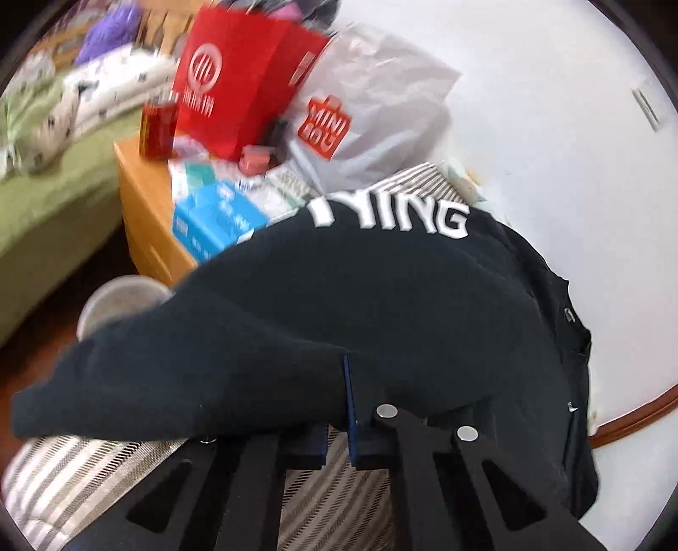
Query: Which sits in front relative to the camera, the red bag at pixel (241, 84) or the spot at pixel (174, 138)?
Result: the red bag at pixel (241, 84)
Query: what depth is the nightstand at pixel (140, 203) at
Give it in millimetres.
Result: approx. 301 millimetres
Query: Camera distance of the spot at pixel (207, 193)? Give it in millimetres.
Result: approx. 273 millimetres
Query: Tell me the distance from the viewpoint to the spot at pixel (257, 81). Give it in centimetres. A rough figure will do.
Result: approx. 27 centimetres
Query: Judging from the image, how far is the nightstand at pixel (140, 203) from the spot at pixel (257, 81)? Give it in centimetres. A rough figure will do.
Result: approx. 25 centimetres
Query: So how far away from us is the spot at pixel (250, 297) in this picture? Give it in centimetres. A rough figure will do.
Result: approx. 12 centimetres
